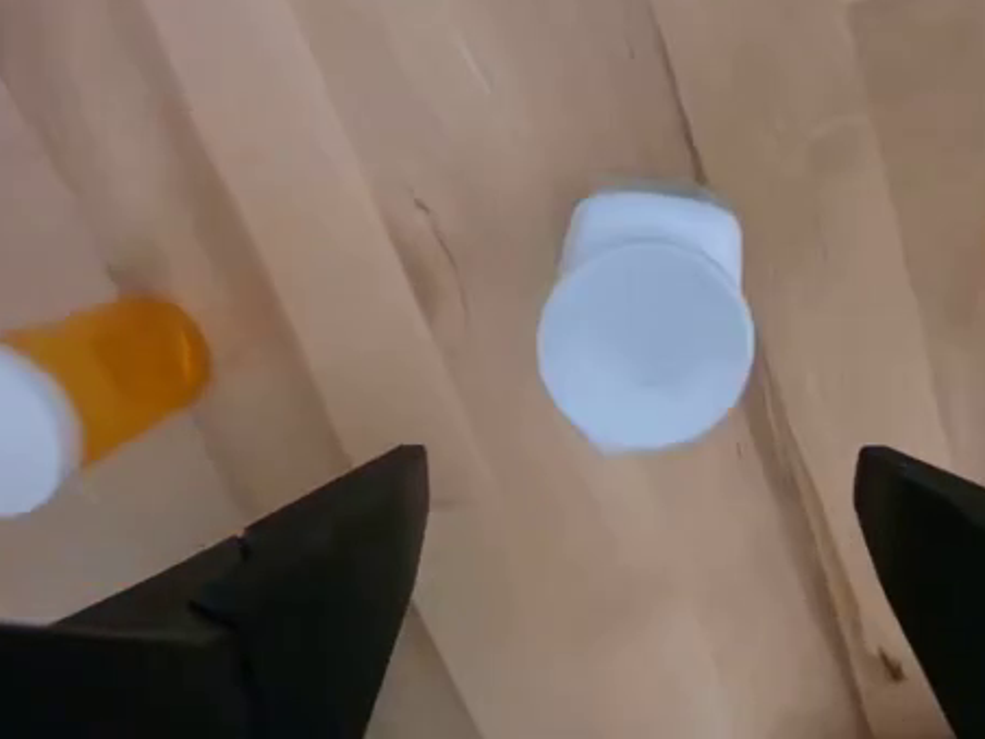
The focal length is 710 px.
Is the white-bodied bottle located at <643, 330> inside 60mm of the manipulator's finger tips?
Yes

